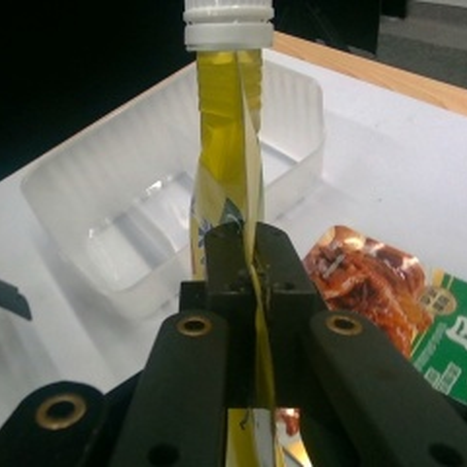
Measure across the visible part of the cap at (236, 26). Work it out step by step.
Actual size ≈ 2.0 cm
Endpoints: (185, 26), (273, 26)
Size in the image = 273 - 185 = 88 px
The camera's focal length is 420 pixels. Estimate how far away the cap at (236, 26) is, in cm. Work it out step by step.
Depth = focal length × actual size / size in the image = 420 × 2.0 / 88 = 9.5 cm
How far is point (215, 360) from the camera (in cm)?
6.3
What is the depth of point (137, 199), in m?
0.432
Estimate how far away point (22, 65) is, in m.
1.118
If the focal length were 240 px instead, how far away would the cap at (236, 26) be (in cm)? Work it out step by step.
Depth = focal length × actual size / size in the image = 240 × 2.0 / 88 = 5.5 cm
